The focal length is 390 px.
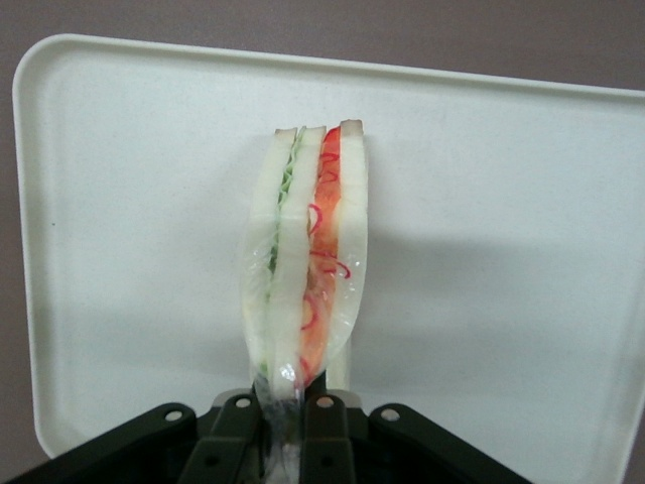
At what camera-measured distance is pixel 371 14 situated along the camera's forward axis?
8.19 inches

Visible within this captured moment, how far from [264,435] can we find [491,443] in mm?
204

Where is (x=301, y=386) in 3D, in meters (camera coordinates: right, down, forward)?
(-0.008, 0.045, 0.126)

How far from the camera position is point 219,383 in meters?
0.252

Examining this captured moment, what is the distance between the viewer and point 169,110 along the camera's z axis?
21.9 cm

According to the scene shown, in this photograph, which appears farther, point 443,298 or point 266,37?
point 443,298

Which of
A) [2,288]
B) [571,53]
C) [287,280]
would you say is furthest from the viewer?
[2,288]

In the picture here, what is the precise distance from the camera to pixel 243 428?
0.105m

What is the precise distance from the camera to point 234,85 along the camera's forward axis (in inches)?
8.49

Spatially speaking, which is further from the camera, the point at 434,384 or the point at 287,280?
the point at 434,384

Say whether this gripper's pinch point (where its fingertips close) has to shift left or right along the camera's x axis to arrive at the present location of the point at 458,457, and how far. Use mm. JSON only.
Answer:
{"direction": "right", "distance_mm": 44}

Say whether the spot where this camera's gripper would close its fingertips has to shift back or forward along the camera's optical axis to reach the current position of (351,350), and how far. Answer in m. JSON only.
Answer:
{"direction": "forward", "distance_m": 0.084}

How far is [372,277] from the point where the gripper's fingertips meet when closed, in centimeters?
9.1

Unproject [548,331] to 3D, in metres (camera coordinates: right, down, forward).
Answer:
(0.140, 0.053, 0.244)

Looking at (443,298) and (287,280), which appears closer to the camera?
(287,280)

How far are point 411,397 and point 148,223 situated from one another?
19.8 centimetres

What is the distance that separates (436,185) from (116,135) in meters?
0.186

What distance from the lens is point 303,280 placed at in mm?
138

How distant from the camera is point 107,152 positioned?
0.224 metres

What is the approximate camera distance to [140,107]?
218mm

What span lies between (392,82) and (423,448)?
184 mm

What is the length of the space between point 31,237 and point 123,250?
0.177 ft

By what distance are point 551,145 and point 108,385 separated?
1.017 ft

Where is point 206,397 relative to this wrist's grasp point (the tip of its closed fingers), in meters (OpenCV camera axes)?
(-0.066, 0.046, 0.091)

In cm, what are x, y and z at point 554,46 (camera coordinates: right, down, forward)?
(12.4, -10.8, 21.0)

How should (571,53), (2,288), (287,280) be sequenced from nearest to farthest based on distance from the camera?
(287,280) → (571,53) → (2,288)

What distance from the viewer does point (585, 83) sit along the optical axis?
0.701 ft
